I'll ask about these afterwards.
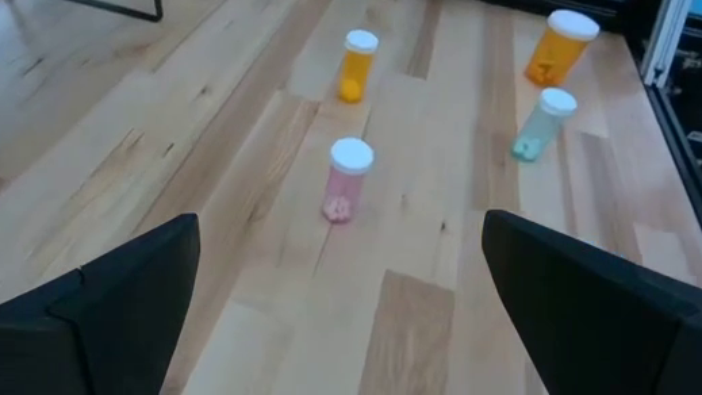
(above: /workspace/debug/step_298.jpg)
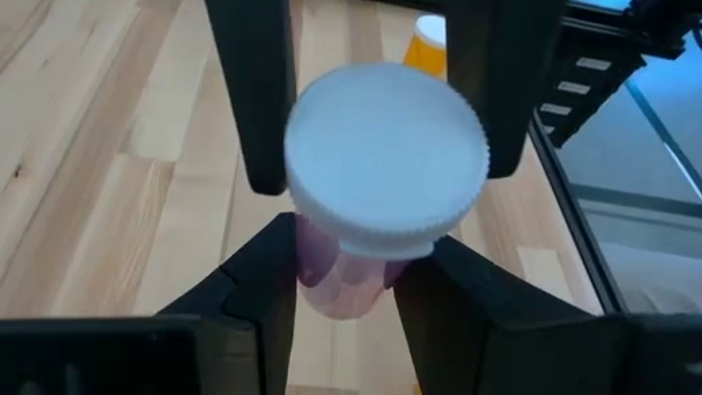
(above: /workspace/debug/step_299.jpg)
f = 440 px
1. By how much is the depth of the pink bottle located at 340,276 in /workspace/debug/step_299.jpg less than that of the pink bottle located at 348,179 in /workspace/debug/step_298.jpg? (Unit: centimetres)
19.2
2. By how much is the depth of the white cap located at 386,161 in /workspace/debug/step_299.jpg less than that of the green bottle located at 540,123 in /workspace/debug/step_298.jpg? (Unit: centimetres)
29.3
